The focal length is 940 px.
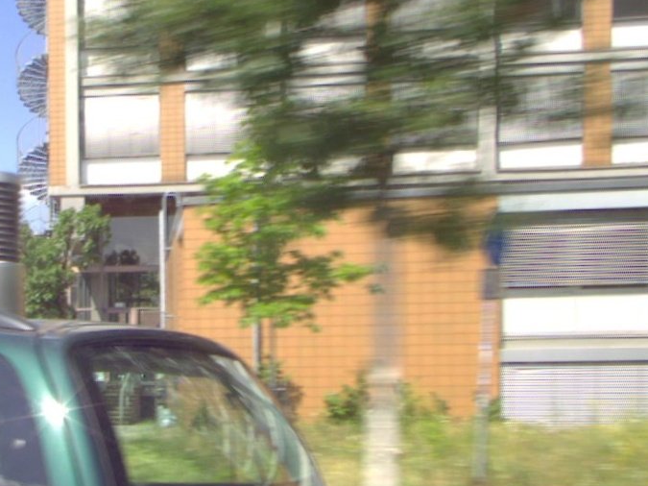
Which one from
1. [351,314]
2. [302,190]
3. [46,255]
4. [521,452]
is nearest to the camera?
[302,190]

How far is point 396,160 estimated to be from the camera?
4.84 metres

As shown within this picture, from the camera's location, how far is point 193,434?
1.88m

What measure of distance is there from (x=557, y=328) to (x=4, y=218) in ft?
38.6

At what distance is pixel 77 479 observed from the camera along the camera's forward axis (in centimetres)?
306

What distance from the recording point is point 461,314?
20074mm

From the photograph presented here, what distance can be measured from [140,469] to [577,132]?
142 inches

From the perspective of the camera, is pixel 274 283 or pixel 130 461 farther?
pixel 274 283

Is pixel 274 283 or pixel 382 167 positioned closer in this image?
pixel 382 167

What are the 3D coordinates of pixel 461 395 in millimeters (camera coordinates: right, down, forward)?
(2677, 2972, 19831)

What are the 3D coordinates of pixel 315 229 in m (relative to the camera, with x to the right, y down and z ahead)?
(-0.06, -0.06, 4.81)

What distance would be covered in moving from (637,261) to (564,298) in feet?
4.92

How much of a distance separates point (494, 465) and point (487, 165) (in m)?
7.51

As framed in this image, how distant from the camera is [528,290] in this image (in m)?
20.4

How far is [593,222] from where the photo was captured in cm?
2058

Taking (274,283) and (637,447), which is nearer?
(637,447)

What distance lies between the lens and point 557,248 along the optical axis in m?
20.5

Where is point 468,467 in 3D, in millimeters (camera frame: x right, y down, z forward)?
(1647, 2530, 11430)

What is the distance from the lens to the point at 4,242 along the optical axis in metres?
13.1

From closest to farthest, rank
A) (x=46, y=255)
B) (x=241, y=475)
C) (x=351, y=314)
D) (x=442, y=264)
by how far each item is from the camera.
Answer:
(x=241, y=475), (x=442, y=264), (x=351, y=314), (x=46, y=255)

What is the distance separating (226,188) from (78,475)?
11.5 meters

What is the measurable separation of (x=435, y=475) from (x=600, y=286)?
986 cm

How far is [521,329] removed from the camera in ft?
66.7
